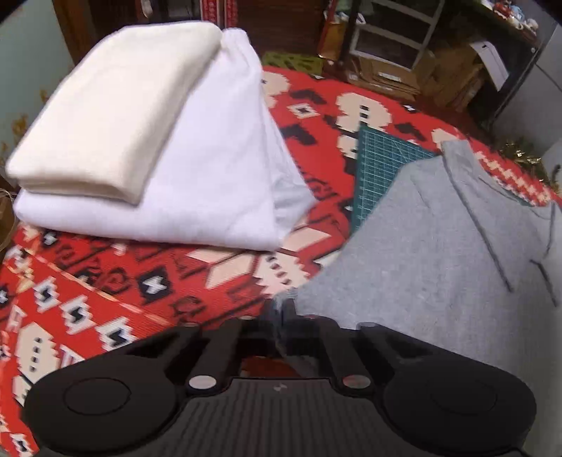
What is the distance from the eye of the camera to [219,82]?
0.215 metres

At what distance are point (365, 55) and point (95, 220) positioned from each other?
169.3cm

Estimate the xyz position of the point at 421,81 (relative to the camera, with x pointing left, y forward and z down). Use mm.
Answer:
(-835, 1176, -974)

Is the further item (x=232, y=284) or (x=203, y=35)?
(x=203, y=35)

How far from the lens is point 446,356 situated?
0.064 m

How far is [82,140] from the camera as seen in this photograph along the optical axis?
0.433ft

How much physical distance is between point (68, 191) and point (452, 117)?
1601 mm

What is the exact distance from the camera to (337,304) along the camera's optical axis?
0.166 m

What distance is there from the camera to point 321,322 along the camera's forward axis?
0.105 meters

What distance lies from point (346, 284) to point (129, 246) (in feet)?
0.539

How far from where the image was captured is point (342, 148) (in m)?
0.234

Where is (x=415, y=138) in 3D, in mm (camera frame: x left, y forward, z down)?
(-153, 254, -121)

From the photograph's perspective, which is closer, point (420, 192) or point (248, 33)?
point (420, 192)

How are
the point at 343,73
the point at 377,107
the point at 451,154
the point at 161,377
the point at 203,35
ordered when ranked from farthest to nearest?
the point at 343,73 → the point at 377,107 → the point at 451,154 → the point at 203,35 → the point at 161,377

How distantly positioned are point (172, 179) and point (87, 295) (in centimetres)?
11.3

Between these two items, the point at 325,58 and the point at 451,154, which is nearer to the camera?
the point at 451,154

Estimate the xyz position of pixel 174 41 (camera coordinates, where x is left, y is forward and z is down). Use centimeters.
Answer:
(10.5, 18.3, -19.9)

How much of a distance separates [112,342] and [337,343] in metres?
0.158

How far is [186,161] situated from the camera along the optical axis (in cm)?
17.5

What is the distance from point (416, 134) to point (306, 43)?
1346 mm

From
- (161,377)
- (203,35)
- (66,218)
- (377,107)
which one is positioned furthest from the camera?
(377,107)

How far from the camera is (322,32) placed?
1.052m

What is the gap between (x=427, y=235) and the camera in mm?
193
